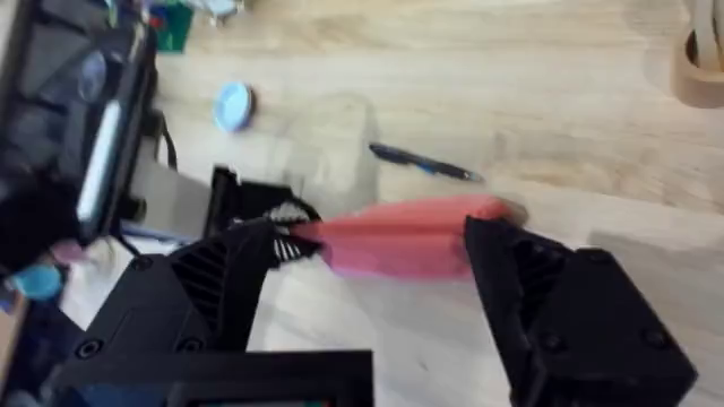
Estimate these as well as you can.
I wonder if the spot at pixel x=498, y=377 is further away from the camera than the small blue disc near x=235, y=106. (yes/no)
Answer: No.
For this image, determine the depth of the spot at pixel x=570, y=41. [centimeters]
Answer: Approximately 39.7 centimeters.
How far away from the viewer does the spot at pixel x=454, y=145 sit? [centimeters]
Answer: Approximately 44.9 centimeters.
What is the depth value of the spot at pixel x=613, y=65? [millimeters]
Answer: Approximately 374 millimeters.
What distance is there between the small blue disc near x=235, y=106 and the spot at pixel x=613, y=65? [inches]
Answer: Approximately 20.2 inches.
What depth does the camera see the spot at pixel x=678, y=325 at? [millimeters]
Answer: Approximately 324 millimeters.
